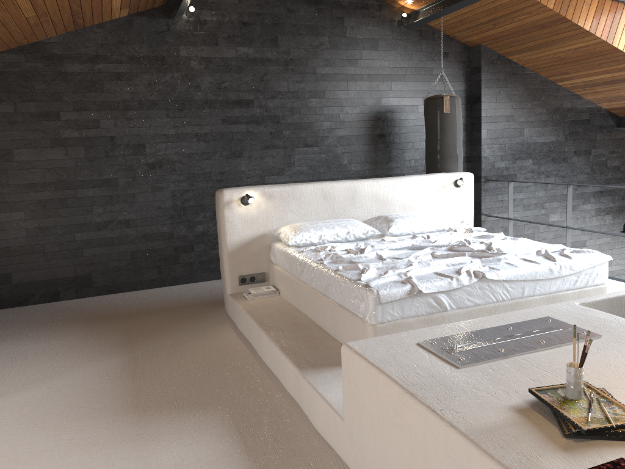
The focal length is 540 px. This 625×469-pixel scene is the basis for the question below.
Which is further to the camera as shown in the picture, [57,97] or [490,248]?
[57,97]

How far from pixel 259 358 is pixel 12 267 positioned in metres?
3.09

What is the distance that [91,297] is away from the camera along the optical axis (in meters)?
5.67

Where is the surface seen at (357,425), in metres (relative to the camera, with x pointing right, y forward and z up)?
(0.19, 2.29, -0.82)

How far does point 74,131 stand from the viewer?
5410 mm

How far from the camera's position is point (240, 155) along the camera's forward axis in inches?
239

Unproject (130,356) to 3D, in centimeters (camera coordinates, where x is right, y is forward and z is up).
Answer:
(-132, 392, -89)

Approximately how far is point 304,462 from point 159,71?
14.6 ft

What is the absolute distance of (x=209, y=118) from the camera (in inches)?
232

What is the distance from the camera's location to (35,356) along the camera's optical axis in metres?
4.01

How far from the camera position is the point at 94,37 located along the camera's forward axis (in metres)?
5.37

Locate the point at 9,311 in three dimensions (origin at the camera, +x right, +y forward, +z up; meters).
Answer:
(-2.96, 5.28, -0.76)

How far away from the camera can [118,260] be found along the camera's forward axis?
18.8 feet

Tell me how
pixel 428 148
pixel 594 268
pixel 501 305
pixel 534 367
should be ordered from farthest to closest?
pixel 428 148 > pixel 594 268 > pixel 501 305 > pixel 534 367

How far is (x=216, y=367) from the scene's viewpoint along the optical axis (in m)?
3.64

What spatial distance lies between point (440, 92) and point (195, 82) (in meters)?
3.15

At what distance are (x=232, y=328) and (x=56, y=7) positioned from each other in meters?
2.96

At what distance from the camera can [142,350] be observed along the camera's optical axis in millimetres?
4026

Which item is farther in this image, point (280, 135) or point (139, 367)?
point (280, 135)

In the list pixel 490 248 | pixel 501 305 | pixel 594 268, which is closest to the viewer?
pixel 501 305

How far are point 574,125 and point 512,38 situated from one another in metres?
1.90

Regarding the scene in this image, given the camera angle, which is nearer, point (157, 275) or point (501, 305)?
point (501, 305)

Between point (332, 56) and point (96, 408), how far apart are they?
4.70 metres
